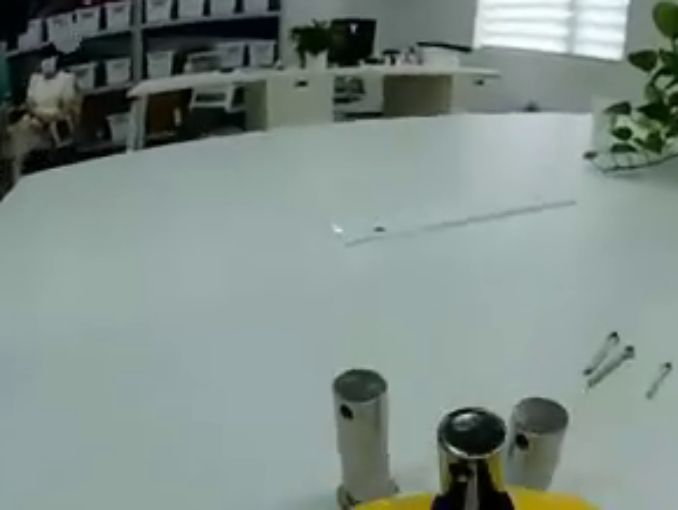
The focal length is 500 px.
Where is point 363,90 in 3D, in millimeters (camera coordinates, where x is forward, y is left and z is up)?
(4328, -175, 1486)

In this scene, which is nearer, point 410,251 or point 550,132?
point 410,251

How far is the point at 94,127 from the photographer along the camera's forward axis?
443.9 cm

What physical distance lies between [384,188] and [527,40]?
348.4 centimetres

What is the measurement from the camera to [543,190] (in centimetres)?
57.7

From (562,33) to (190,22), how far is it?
3449 millimetres

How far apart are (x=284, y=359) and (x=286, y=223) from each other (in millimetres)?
225

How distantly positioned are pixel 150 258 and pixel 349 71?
9.305 ft

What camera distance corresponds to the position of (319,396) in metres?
0.262

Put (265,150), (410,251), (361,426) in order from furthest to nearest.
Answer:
(265,150)
(410,251)
(361,426)

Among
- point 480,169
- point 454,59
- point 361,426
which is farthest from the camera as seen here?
point 454,59

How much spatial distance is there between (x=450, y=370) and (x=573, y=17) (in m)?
3.472

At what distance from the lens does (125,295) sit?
1.236 ft

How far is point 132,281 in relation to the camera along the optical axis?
15.68 inches

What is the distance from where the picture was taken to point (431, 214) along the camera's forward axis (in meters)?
0.504

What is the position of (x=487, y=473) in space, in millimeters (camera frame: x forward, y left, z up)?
(93, -29, -46)

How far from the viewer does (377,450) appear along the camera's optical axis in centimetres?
17.8

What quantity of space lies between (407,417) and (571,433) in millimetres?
84

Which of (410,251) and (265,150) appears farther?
(265,150)

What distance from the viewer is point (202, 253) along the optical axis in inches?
17.42

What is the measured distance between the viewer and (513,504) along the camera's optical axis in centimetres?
8.8

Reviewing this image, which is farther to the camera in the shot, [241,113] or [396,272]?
[241,113]

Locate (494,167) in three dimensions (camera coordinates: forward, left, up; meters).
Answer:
(0.680, -0.220, 0.128)
